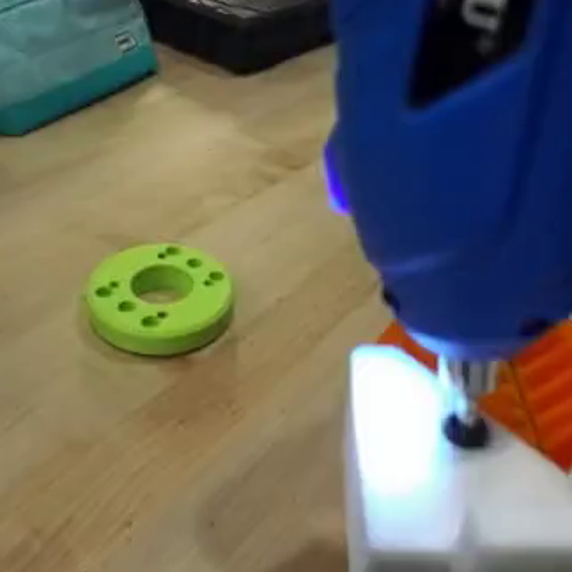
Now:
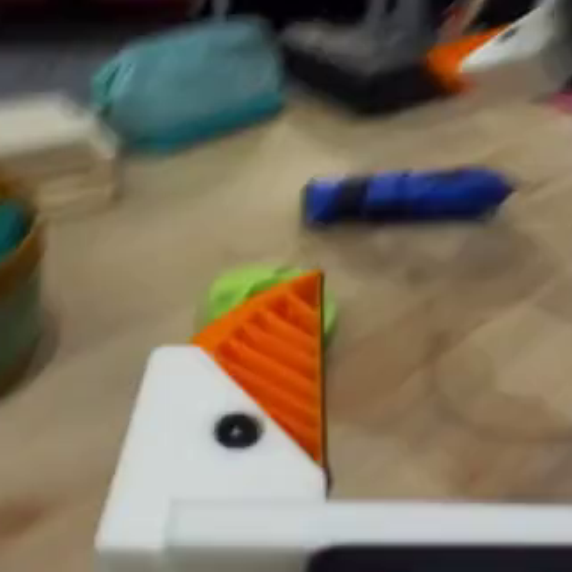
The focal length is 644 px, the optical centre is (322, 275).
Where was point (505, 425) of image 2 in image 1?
hidden
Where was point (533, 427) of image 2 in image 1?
hidden
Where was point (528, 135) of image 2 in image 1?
hidden
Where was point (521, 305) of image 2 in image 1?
hidden
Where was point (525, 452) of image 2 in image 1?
hidden
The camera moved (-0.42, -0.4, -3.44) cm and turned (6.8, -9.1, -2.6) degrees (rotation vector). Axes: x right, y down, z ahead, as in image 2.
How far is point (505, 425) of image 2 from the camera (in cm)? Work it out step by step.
Match in image 1: hidden, so can't triangulate
Depth by eye ≈ 38.2 cm
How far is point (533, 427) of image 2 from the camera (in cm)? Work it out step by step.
Match in image 1: hidden, so can't triangulate
Depth by eye ≈ 38.3 cm
